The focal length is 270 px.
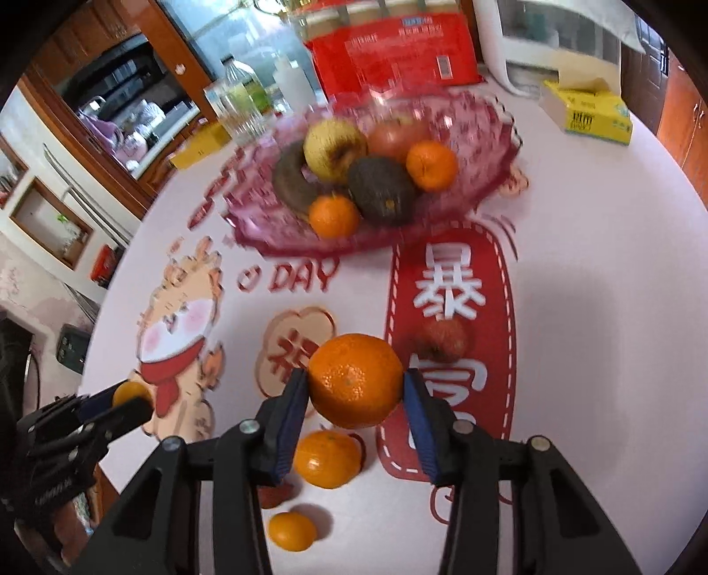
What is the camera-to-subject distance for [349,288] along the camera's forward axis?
223 mm

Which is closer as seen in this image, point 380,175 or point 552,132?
point 380,175

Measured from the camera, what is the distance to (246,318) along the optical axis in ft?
0.800

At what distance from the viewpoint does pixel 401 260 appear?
8.64 inches

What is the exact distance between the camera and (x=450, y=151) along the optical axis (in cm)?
18.8

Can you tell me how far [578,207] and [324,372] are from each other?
0.899ft

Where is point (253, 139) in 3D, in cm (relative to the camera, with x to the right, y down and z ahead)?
(-20.4, -33.1, 44.3)

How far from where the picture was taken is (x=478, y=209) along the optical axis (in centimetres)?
21.8

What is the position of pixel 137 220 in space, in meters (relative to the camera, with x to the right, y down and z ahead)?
(-1.148, -0.446, 1.034)

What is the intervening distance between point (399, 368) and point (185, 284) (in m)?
0.312

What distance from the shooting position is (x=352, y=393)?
4.11 inches

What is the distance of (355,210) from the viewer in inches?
8.01

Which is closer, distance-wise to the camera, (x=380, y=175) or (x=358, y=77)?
(x=380, y=175)

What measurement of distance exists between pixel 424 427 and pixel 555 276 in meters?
0.175

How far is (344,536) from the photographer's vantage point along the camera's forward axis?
137 mm

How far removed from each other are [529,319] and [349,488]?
0.571ft

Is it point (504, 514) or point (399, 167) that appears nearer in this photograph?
point (504, 514)

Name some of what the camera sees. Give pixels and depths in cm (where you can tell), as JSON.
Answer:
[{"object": "yellow tissue box", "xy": [585, 115]}, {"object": "pink glass bowl", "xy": [486, 115]}, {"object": "red apple", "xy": [442, 338], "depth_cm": 15.5}]
